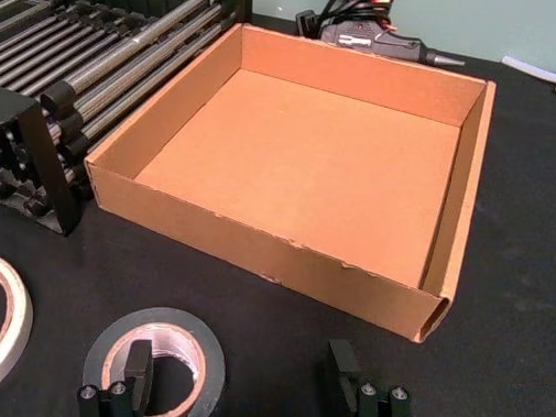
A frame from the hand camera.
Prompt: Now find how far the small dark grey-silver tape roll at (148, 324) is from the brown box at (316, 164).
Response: 16.6 cm

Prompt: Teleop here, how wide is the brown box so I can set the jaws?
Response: 20.3 cm

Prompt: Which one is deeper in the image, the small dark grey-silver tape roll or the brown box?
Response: The brown box

